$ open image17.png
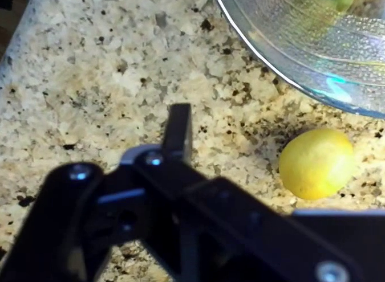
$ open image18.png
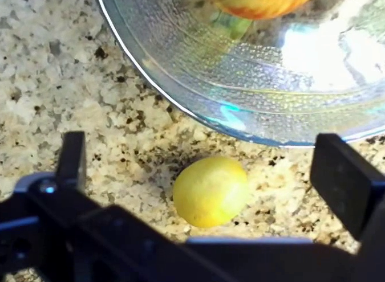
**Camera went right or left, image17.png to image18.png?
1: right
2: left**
1

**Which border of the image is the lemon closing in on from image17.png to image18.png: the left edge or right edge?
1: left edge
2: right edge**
1

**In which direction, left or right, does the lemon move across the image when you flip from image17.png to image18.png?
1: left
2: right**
1

